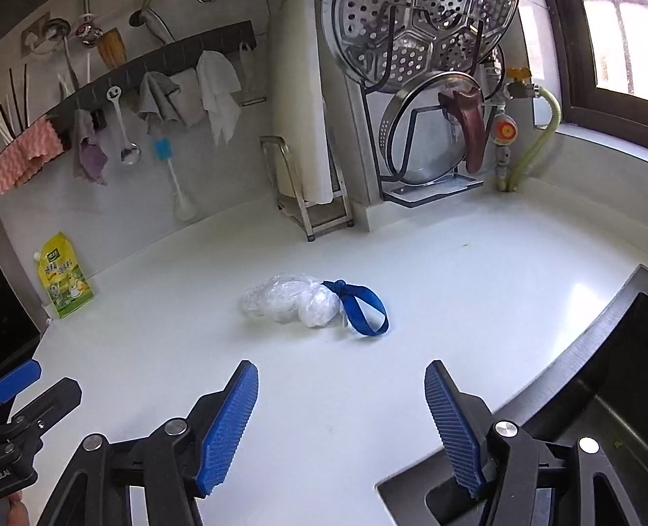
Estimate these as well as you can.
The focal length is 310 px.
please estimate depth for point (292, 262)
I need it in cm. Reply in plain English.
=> Relative to the camera, point (292, 262) sits at a depth of 43.9 centimeters.
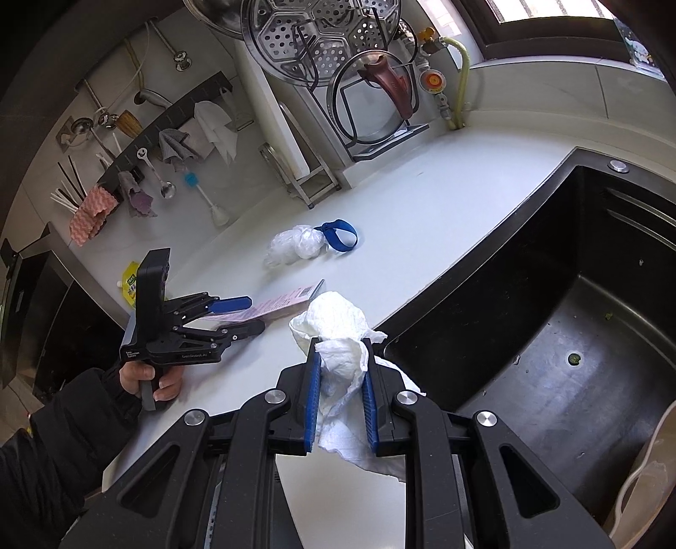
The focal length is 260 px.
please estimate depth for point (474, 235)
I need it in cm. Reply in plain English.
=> Relative to the camera, point (474, 235) sits at a depth of 22.6 centimeters.
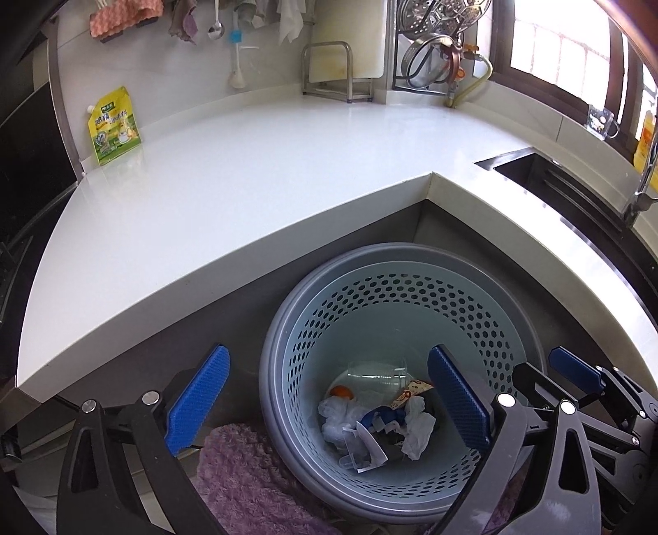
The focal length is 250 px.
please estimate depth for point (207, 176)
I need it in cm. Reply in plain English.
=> Relative to the camera, point (207, 176) sits at a depth of 24.1 centimeters.
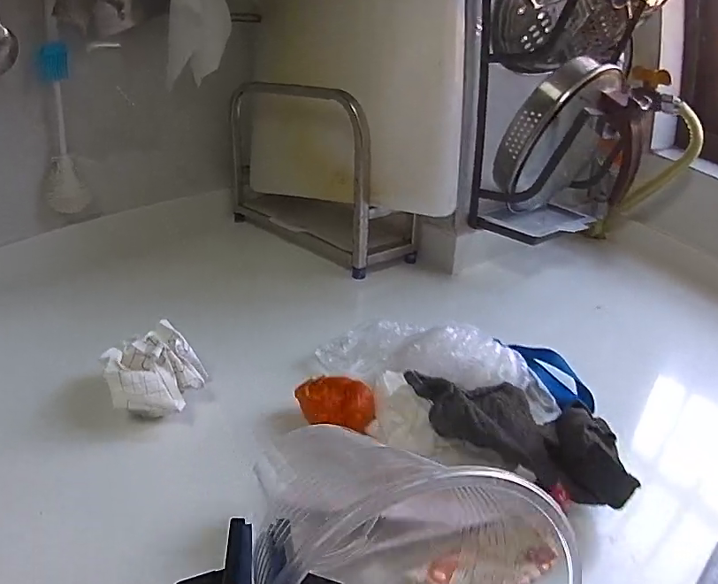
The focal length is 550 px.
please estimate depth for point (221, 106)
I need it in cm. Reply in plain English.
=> Relative to the camera, point (221, 106) sits at a depth of 58.3 centimeters.
